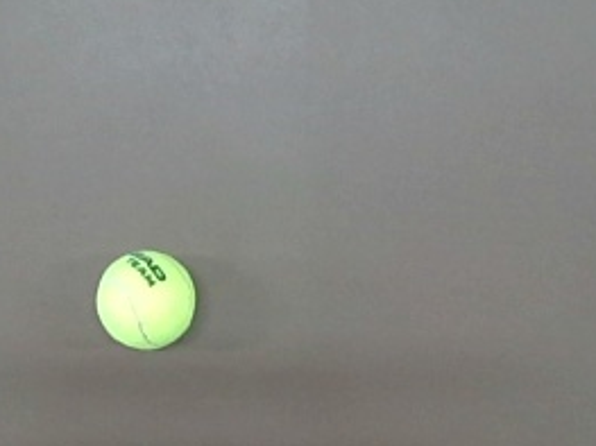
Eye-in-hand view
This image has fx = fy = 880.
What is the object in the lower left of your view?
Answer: A tennis ball
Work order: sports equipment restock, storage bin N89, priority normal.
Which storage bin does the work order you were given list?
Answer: N89
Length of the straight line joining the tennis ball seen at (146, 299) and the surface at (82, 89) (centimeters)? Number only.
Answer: 15.4
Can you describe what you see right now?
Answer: A single yellow-green tennis ball with dark lettering sits on a plain grey surface.
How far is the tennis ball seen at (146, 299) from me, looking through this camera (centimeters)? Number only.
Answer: 55.7
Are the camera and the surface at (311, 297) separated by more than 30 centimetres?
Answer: yes
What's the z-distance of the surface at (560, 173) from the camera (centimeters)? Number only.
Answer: 62.2
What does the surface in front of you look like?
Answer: Plain, smooth and grey
